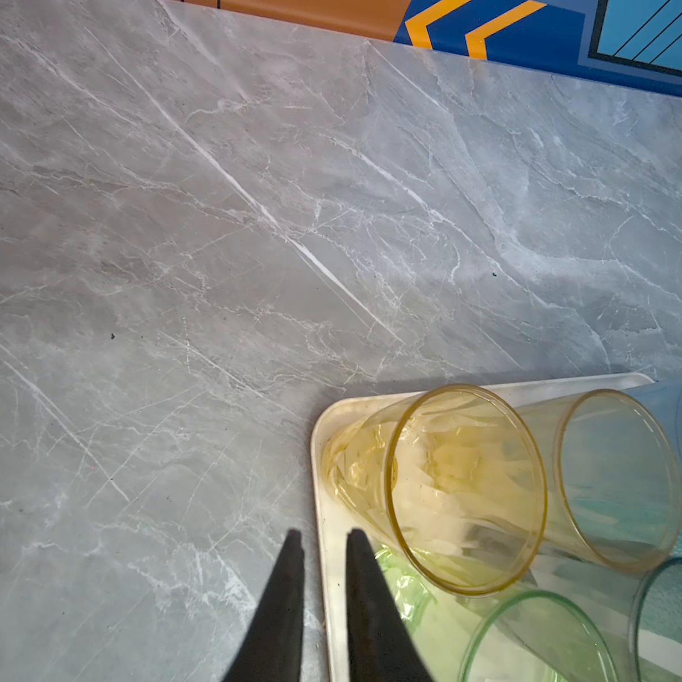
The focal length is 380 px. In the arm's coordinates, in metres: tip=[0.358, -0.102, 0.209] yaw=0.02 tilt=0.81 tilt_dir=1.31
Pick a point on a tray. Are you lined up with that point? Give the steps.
Tray: at (346, 410)
Spot straight below the gripper: (246, 494)
Error right in the picture ~ 0.075 m
Error up in the picture ~ 0.057 m
Picture right, in the arm's axes = (cos(yaw), sin(yaw)) = (cos(0.02), sin(0.02)) = (1.000, 0.020)
Picture up, in the arm's axes = (-sin(yaw), cos(yaw)) = (-0.020, 1.000)
Move = error right * picture right + error up * picture up = 0.075 * (1.000, 0.020) + 0.057 * (-0.020, 1.000) = (0.074, 0.059) m
Target = tip + move = (0.358, -0.102) + (0.074, 0.059) = (0.432, -0.043) m
Length of the move = sqrt(0.074**2 + 0.059**2) = 0.095 m
Lined up (within 0.02 m)? 0.095 >= 0.02, so no
